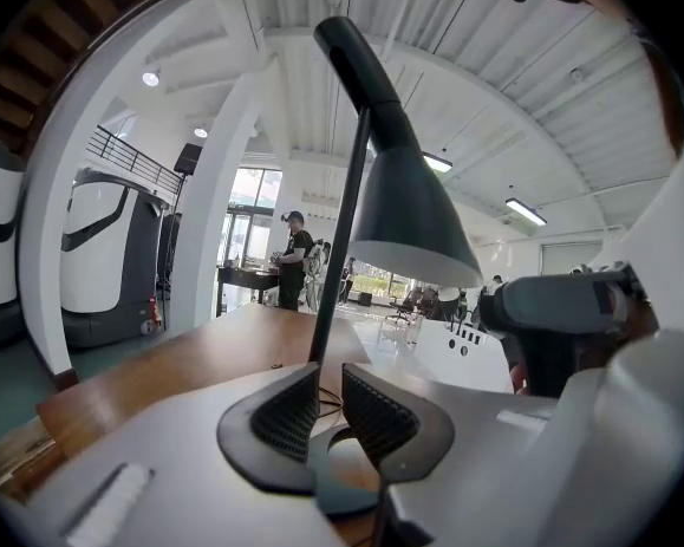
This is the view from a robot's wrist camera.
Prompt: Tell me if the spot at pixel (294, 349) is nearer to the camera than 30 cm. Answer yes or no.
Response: No.

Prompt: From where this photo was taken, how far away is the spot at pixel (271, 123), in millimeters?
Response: Roughly 1679 mm.

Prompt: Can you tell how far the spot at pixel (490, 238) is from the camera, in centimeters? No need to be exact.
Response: Roughly 432 cm.

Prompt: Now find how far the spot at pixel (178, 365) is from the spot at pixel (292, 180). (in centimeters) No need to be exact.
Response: Roughly 374 cm.

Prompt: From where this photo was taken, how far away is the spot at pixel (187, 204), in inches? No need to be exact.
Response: Roughly 36 in.

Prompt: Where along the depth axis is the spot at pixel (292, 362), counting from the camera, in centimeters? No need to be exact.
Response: Roughly 46 cm.

